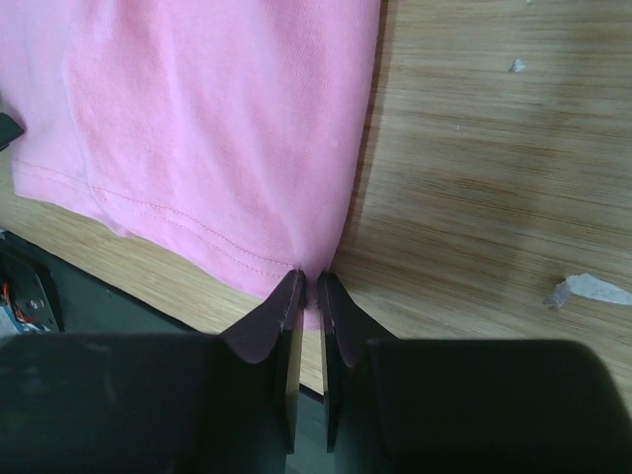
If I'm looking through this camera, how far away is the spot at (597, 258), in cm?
9.9 cm

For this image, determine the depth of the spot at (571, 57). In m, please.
0.086 m

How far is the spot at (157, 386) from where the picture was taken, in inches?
1.3 in

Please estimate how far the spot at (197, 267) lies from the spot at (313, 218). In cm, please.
9.1 cm

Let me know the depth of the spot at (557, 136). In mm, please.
93 mm

